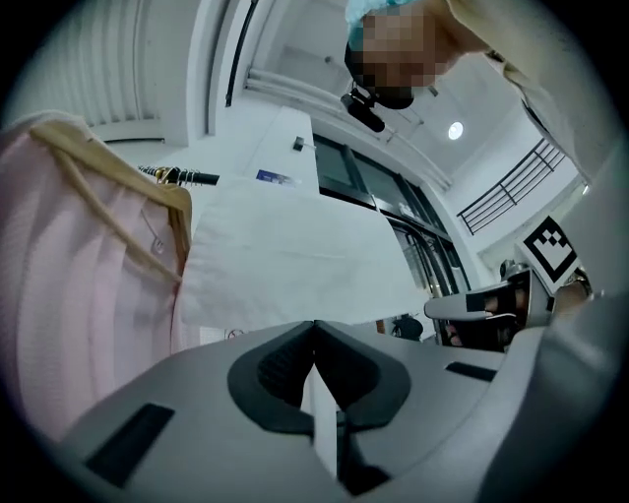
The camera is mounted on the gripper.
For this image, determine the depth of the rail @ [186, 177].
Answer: 25.1 centimeters
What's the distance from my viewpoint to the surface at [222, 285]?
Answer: 18.0 centimeters
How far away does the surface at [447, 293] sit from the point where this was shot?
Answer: 36.8 centimeters
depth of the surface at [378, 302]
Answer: 24.5 centimeters
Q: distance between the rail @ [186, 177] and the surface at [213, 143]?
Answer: 108.0 centimeters
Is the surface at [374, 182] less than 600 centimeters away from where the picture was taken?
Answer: Yes
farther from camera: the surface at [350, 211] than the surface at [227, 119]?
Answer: No
